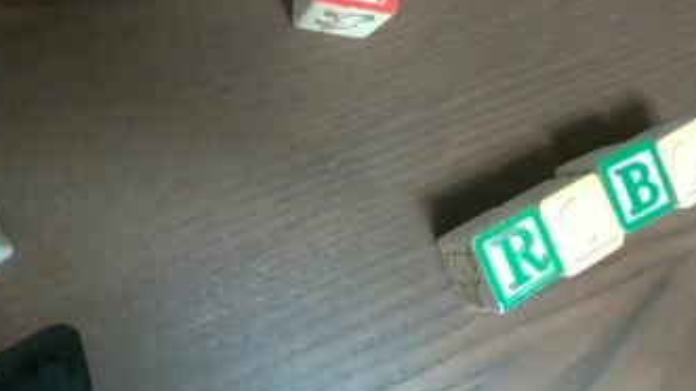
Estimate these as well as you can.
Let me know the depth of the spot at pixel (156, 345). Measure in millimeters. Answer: roughly 232 millimeters
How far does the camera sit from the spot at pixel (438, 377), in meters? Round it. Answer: roughly 0.26 meters
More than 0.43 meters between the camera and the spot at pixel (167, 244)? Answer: no
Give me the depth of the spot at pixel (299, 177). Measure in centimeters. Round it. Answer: roughly 25 centimeters
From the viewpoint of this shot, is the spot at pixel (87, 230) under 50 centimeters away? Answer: yes
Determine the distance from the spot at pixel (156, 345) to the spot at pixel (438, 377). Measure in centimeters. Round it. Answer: roughly 10 centimeters
